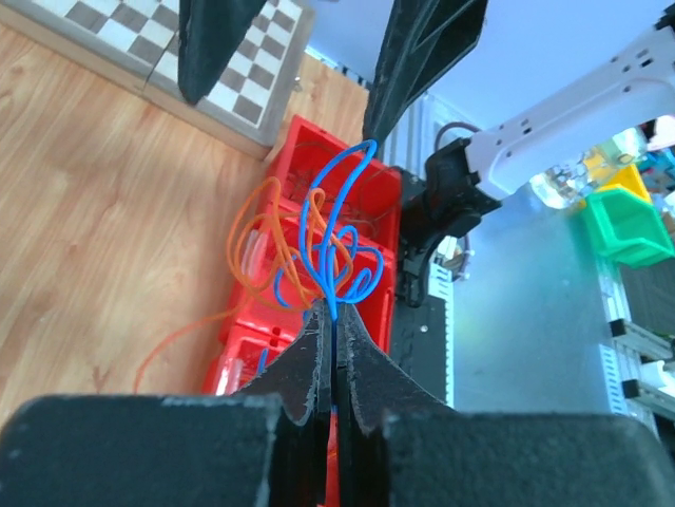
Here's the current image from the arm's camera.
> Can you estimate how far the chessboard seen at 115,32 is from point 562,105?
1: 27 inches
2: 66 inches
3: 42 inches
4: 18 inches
4
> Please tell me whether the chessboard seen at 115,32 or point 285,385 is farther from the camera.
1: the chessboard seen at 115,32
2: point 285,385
1
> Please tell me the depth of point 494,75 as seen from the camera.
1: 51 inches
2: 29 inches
2
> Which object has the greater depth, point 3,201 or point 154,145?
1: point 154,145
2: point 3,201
1
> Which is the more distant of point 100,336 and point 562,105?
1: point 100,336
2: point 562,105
2
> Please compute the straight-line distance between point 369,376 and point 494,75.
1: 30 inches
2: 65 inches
1
